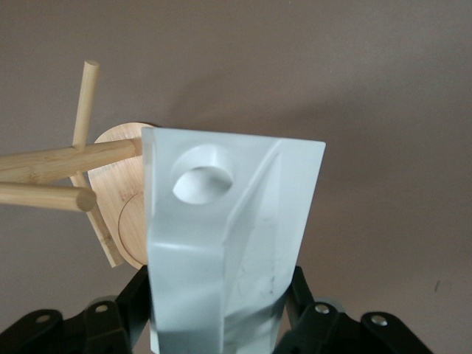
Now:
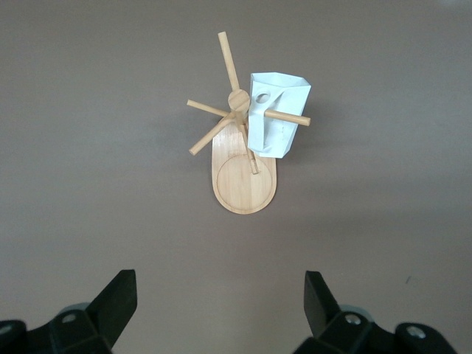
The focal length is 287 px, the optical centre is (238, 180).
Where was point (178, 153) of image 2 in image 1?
[50, 215]
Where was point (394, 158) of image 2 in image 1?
[374, 124]
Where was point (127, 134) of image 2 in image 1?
out of view
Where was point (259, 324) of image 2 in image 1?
out of view
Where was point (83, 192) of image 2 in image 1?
out of view
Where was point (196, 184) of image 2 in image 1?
[94, 252]
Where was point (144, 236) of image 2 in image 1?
hidden
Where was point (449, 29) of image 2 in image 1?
out of view
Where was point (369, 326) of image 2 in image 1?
on the gripper
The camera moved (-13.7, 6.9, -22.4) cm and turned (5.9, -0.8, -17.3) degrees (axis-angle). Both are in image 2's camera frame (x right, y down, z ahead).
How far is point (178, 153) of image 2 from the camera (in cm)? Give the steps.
In image 1: (50, 215)
Lens distortion: small
Corrected for the turn = (50, 215) rotated by (-5.9, 0.8, 17.3) degrees = (48, 187)
Parallax in x = 48 − 178 = -130 px
Pixels from centre = 48 − 238 = -190 px
Depth = (focal length × move right − pixels from centre × move ahead) / parallax = (287 × (-13.7) − (-190) × (-22.4)) / (-130) = (-3931.9 − 4256) / (-130) = -8187.9 / (-130) = 63.0 cm
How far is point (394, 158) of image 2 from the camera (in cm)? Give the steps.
In image 1: (374, 124)
Lens distortion: small
Corrected for the turn = (374, 124) rotated by (-5.9, 0.8, 17.3) degrees = (384, 197)
Parallax in y = 197 − 158 = 39 px
Pixels from centre = 197 − 180 = 17 px
Depth = (focal length × move down − pixels from centre × move ahead) / parallax = (287 × 6.9 − 17 × (-22.4)) / 39 = (1980.3 − (-380.8)) / 39 = 2361.1 / 39 = 60.5 cm
